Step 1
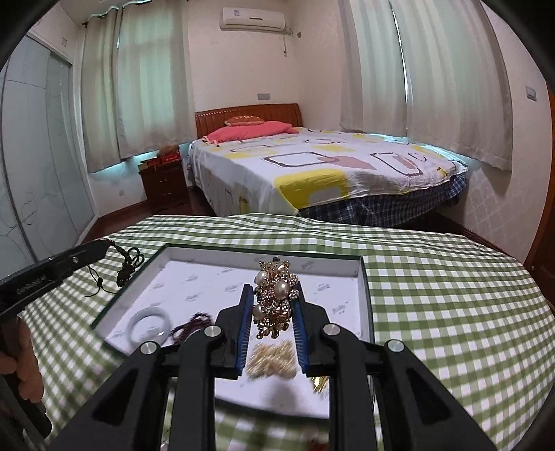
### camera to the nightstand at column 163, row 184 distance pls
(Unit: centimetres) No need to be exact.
189

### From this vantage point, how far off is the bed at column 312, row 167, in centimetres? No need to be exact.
59

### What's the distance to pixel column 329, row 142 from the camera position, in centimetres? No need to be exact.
116

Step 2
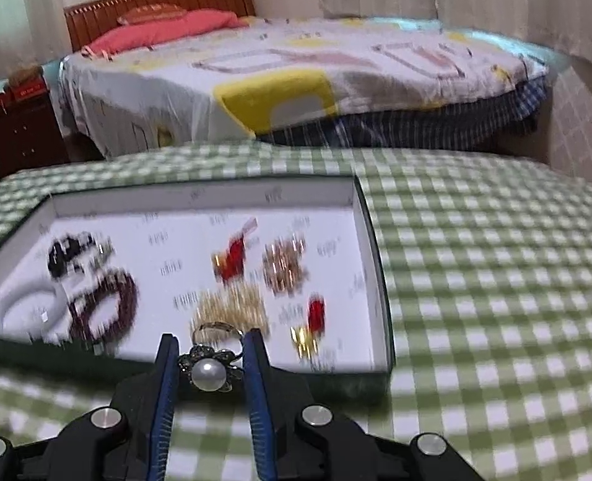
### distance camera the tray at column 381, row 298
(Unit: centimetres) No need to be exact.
22

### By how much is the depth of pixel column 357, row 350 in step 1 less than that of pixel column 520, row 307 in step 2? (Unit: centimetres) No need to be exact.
18

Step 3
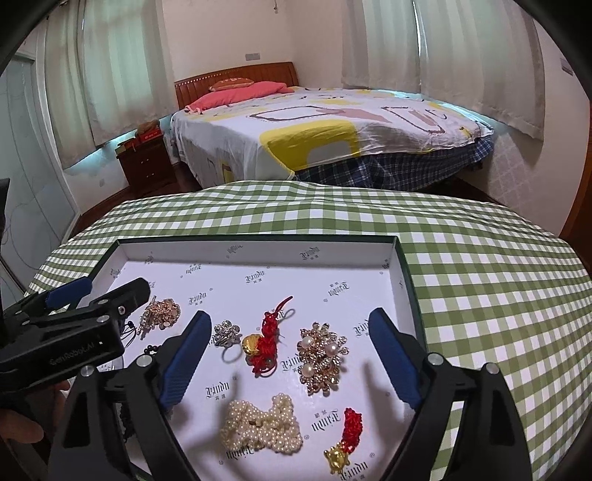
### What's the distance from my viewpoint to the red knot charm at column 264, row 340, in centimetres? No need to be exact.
15

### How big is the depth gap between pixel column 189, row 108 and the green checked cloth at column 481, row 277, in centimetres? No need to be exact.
139

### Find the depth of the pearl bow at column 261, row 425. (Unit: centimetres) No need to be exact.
10

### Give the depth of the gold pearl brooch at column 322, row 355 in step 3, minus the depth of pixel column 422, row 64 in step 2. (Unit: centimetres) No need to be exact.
-75

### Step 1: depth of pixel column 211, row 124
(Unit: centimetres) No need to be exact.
211

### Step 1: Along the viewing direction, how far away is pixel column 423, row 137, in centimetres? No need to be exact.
113

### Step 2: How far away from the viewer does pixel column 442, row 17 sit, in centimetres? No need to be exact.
145

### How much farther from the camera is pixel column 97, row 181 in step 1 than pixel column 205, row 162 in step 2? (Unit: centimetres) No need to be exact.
135

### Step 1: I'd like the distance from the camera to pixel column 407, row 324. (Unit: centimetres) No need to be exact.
20

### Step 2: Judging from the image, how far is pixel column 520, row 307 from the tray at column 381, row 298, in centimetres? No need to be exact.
12

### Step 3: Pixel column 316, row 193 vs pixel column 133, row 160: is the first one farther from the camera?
No.

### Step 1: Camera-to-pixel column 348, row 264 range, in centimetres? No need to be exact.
28

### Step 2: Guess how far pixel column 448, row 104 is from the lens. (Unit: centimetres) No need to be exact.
85

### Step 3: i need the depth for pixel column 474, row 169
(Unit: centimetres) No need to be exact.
102

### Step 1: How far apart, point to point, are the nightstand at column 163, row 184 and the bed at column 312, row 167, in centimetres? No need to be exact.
179

